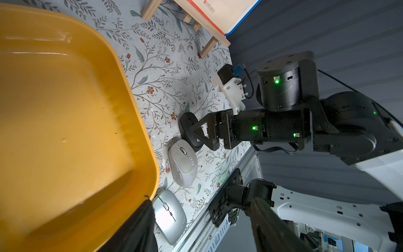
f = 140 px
* **the black mouse at pixel (187, 129) depth value:** 32.8 cm
* **gripper advance to level with the yellow storage box at pixel (65, 120):** 11.1 cm
* **tool-frame planar end effector move to the yellow storage box at pixel (65, 120):** Left 18.2 cm, then up 0.9 cm
* **the black mouse at pixel (187, 129) lateral displacement from the jaws:** Left 2.9 cm
